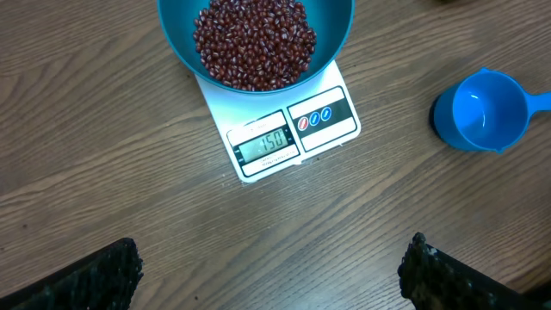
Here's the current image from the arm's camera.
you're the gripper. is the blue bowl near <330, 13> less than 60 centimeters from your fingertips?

yep

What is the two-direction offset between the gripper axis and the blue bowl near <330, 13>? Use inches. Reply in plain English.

The in-plane displacement from the gripper axis to the blue bowl near <330, 13> amounts to 2.1 inches right and 3.1 inches up.

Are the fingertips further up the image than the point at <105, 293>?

Yep.

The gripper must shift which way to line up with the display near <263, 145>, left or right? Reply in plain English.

To grasp the display near <263, 145>, the jaws have to slide left.

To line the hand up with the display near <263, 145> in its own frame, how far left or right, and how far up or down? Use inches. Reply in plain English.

The sideways and vertical offset from the gripper's axis to the display near <263, 145> is 0.6 inches left and 2.2 inches down.

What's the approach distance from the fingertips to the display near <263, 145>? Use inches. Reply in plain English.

The forward offset of the display near <263, 145> from the gripper's fingertips along the gripper's axis is 8.6 inches.

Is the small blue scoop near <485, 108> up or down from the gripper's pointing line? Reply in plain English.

To aim directly at the small blue scoop near <485, 108>, the end effector must shift, in its own frame, down.

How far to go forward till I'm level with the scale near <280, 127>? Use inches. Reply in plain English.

Looking down the gripper's axis, the fingertips are behind the scale near <280, 127> by 8.9 inches.

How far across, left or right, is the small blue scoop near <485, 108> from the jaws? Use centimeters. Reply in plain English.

The side-to-side move that centers the gripper on the small blue scoop near <485, 108> is 26.3 centimeters right.

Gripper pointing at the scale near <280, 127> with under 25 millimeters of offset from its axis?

nope

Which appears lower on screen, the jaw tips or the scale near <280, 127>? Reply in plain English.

In the image, the jaw tips appear lower than the scale near <280, 127>.

